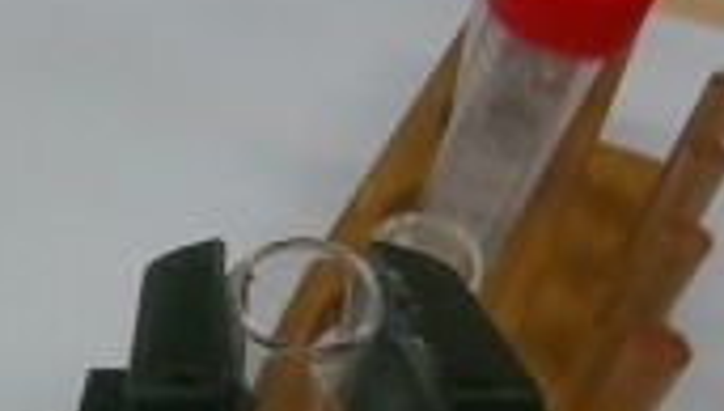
Operator: How do point (599,120) and the wooden rack at pixel (582,294) compare, which is closer to the camera?
A: point (599,120) B: the wooden rack at pixel (582,294)
Robot: A
Operator: Please report the distance between the lens and point (510,307).
A: 102.2 cm B: 14.8 cm C: 28.2 cm D: 53.7 cm
Robot: B
Operator: Which would the camera see as farther away: point (192,52) or point (362,209)?
A: point (192,52) B: point (362,209)
Robot: A
Operator: From the camera, how far is point (421,408)?
A: 15.7 cm B: 7.8 cm
Robot: B
Operator: Point (649,44) is how far from the camera?
A: 37.4 cm B: 25.2 cm
Robot: A
Operator: Checking: how far is point (35,307) from my camera right now?
A: 24.2 cm B: 15.4 cm
Robot: A
